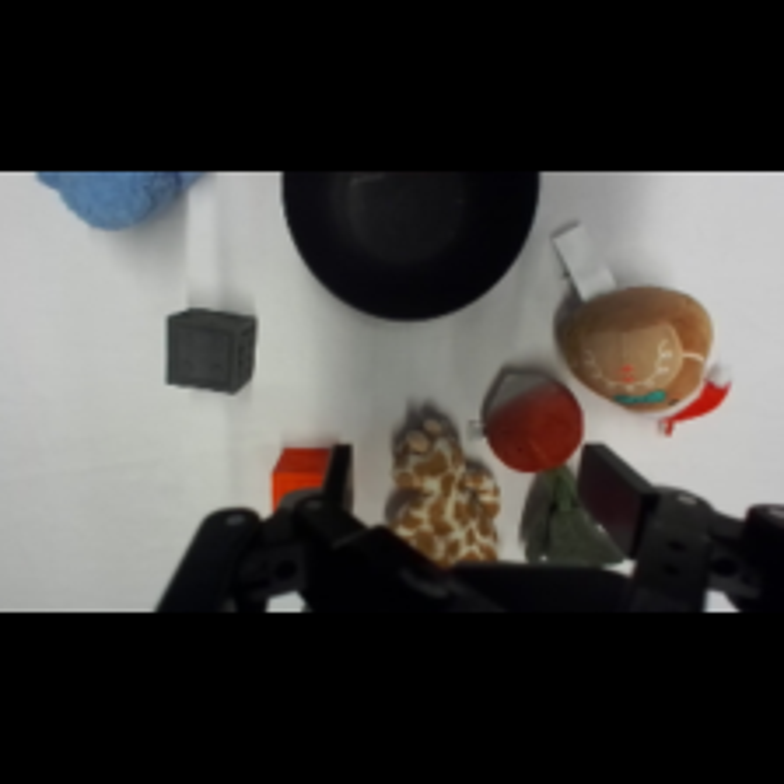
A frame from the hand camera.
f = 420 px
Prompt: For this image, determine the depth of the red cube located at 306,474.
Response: 14.3in.

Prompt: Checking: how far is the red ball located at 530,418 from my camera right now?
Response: 13.1in.

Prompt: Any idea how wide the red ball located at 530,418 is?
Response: 3.2in.

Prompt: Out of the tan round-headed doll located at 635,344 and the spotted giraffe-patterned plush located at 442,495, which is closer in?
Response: The tan round-headed doll.

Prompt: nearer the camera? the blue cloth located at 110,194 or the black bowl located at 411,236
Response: The blue cloth.

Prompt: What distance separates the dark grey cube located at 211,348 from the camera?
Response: 13.0in.

